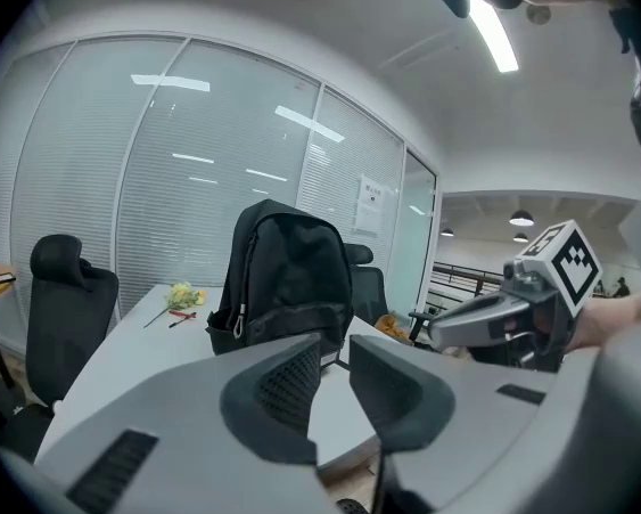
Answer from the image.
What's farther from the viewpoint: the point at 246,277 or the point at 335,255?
the point at 335,255
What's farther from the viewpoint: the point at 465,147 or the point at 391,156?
the point at 465,147
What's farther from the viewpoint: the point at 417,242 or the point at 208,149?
the point at 417,242
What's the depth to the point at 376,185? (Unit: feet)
4.8 feet
